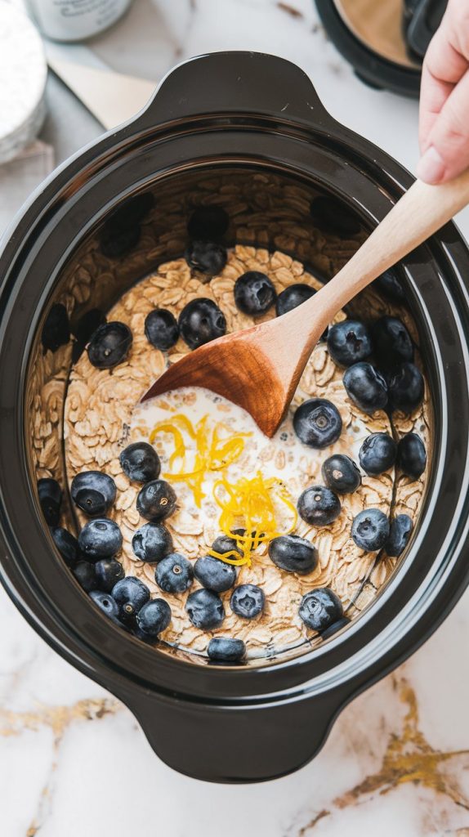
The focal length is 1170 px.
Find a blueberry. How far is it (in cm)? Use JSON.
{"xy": [391, 342], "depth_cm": 43.8}
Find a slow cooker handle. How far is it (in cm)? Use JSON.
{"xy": [236, 91], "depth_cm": 40.7}
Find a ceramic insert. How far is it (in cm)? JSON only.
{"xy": [247, 462], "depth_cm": 45.8}
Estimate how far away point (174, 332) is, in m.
0.464
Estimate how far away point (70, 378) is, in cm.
46.1
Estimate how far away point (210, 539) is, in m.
0.451
